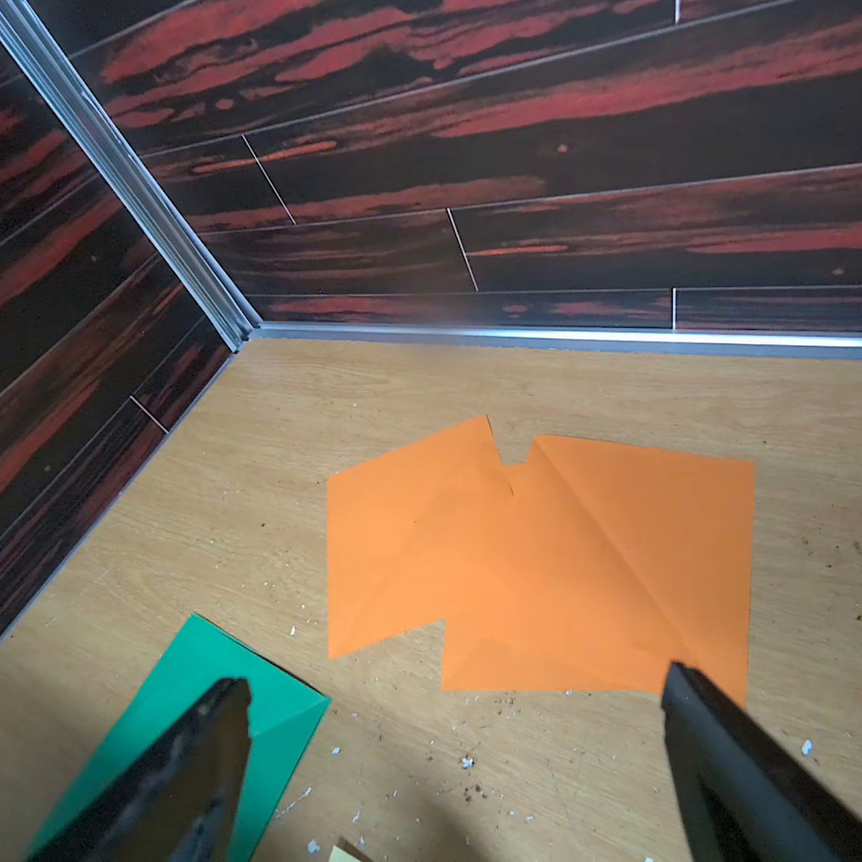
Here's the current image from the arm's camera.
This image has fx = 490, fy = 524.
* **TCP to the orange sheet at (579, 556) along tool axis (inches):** 10
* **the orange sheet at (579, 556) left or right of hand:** right
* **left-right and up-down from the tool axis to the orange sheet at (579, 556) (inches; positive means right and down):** [4, 7]
